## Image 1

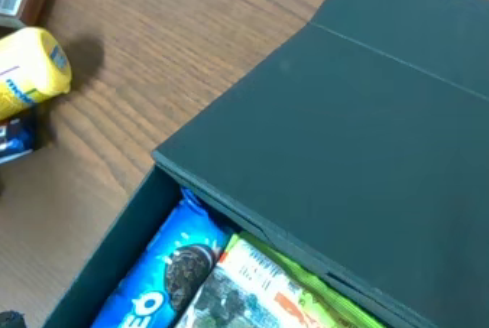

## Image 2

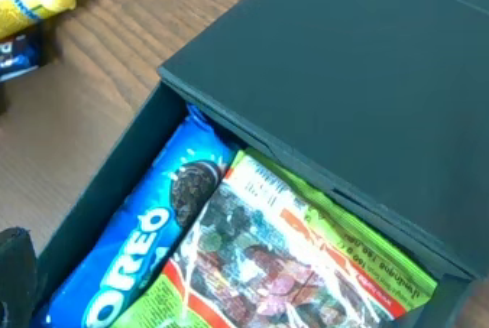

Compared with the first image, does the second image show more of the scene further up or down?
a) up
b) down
b) down
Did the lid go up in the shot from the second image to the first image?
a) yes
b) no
b) no
